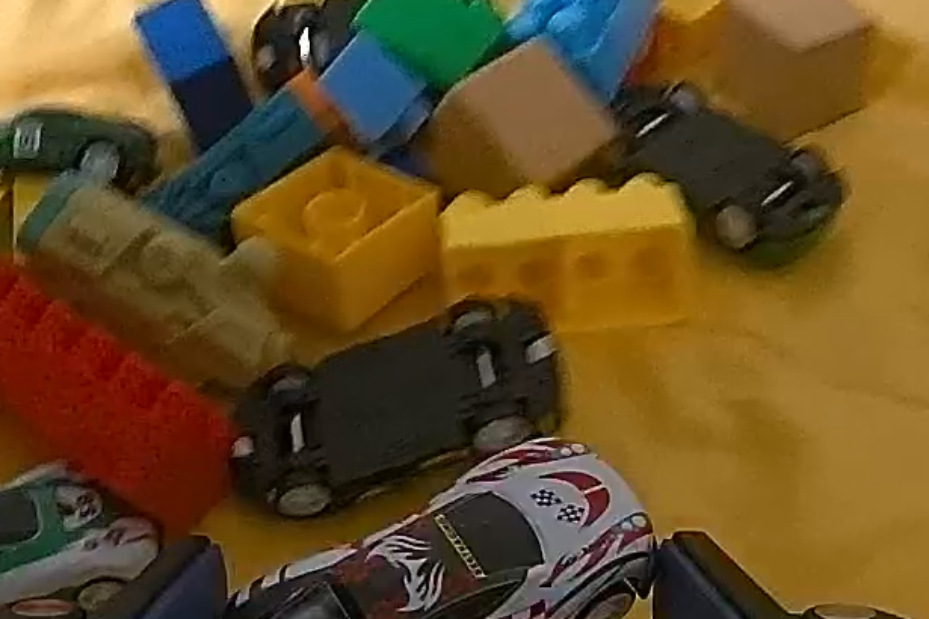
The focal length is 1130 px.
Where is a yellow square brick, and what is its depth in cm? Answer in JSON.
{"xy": [336, 236], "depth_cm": 22.8}
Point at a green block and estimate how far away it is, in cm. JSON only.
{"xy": [434, 24], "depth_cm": 25.0}
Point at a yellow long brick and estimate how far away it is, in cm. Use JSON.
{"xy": [570, 251], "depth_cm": 21.4}
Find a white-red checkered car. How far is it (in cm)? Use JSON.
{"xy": [441, 613], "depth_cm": 12.0}
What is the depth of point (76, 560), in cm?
18.3
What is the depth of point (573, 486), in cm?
12.9
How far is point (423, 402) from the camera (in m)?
0.20
